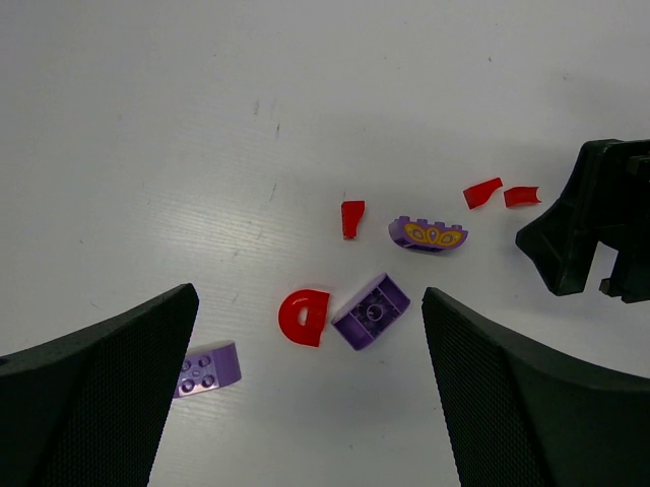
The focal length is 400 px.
(1) nearer the camera? the spot at [81, 436] or the spot at [306, 70]
Use a full sentence.
Solution: Of the spot at [306, 70] and the spot at [81, 436], the one nearer the lens is the spot at [81, 436].
(2) How far back from the spot at [67, 409] is the spot at [645, 352] along the optical axis? (in centimeters) Round it. Use a full sentence.
Solution: The distance from the camera to the spot at [645, 352] exceeds that to the spot at [67, 409] by 30 centimeters.
(3) The spot at [306, 70] to the spot at [500, 288], how far? (in centimeters) Round it. Use a full sentence.
Solution: The estimated distance from the spot at [500, 288] to the spot at [306, 70] is 27 centimeters.
(4) Camera-to-spot at [531, 121] range? (in centimeters) Round it. Use a full sentence.
Solution: Along the camera's viewing axis, the spot at [531, 121] is 39 centimeters out.
(5) What's the range from the camera to the spot at [500, 288]? (in centimeters) Round it. Use a full sentence.
Solution: The z-distance from the camera to the spot at [500, 288] is 37 centimeters.
